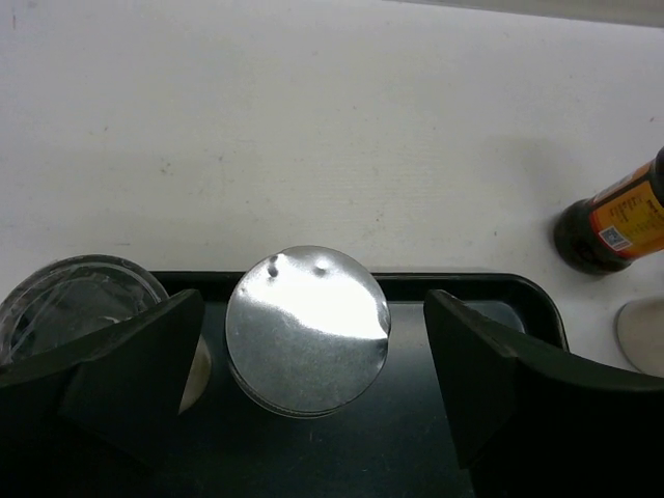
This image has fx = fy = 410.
dist pixel (x=529, y=171) to pixel (x=46, y=52)?
[1] 9.2 inches
[2] 17.0 inches
[2]
Need to know if pixel (x=38, y=380) is further from the camera than pixel (x=133, y=43).
[1] Yes
[2] No
[2]
How far into the scene is pixel (x=46, y=52), counting from the camera?
[1] 8.2 inches
[2] 33.2 inches
[3] 20.8 inches
[4] 13.0 inches
[4]
What's the depth to pixel (x=619, y=30)?
[1] 11.9 inches
[2] 18.4 inches
[3] 7.7 inches
[4] 5.0 inches
[2]
What's the depth of pixel (x=319, y=217) in this frame?
[1] 12.5 inches
[2] 44.0 inches
[3] 6.7 inches
[4] 23.5 inches
[1]
Depth estimate for pixel (x=275, y=21), please.
[1] 68.8 inches
[2] 32.3 inches
[3] 7.1 inches
[4] 15.1 inches
[4]
